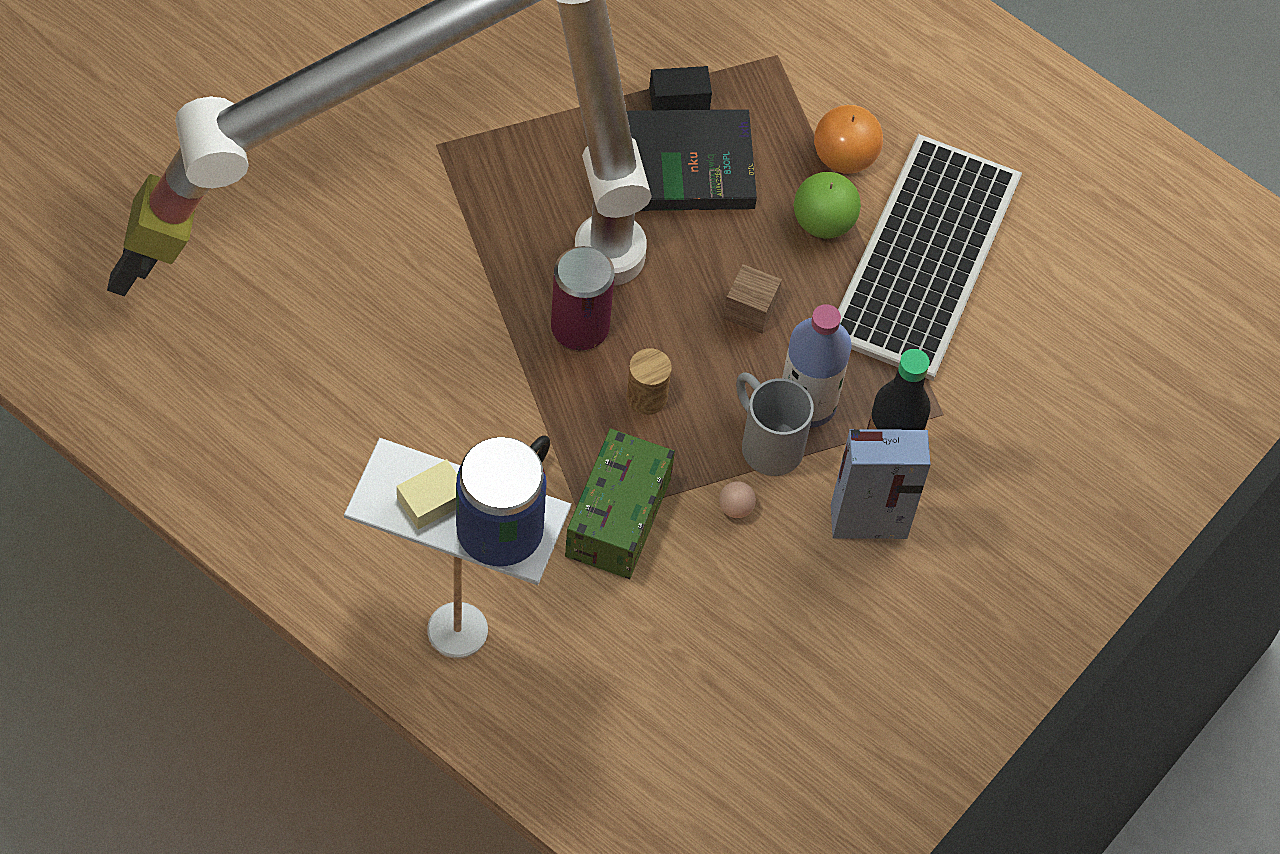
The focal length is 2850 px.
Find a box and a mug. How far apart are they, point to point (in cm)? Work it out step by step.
Box: pixel (680, 88), depth: about 331.6 cm
Mug: pixel (774, 423), depth: about 314.9 cm
Offset across the image: about 40.3 cm
Depth offset = 331.6 - 314.9 = 16.7 cm
Straight-line distance = sqrt(offset across the image^2 + depth offset^2) = sqrt(40.3^2 + 16.7^2) = 43.6 cm
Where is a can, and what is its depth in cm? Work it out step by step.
Position in the image: (582, 298)
Opposite edges: (553, 296), (611, 300)
Apparent span = sqrt((611 - 553)^2 + (300 - 296)^2) = 58 px
Physical span: about 6.4 cm
Distance from the camera = focal length * physical span / apparent span = 2850 * 6.4 / 58 = 314.5 cm
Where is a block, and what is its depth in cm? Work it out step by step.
Position in the image: (429, 494)
Opposite edges: (404, 509), (455, 481)
Apparent span = sqrt((455 - 404)^2 + (509 - 481)^2) = 58 px
Physical span: about 5.6 cm
Distance from the camera = focal length * physical span / apparent span = 2850 * 5.6 / 58 = 275.2 cm
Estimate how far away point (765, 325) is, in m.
3.207
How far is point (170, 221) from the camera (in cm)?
290.9
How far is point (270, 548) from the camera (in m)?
3.046
